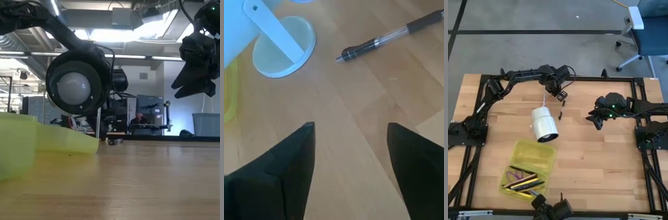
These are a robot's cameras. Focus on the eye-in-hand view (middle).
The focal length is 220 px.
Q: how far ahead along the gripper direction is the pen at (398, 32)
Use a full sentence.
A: The pen at (398, 32) lies ahead of the gripper tips, along the gripper axis, by 17.7 cm.
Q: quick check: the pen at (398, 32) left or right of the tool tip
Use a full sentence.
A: The side of the gripper that the pen at (398, 32) is on is the right.
